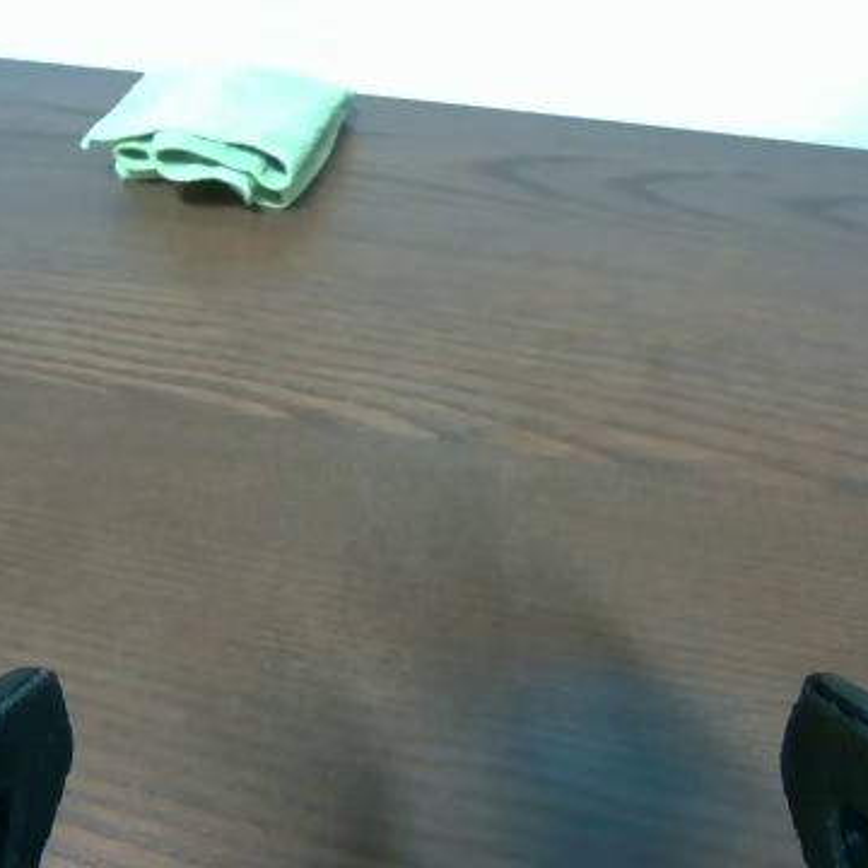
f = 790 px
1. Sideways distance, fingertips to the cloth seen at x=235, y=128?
Roughly 4.1in left for the cloth seen at x=235, y=128.
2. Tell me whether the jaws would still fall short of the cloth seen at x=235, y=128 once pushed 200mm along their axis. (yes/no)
Yes
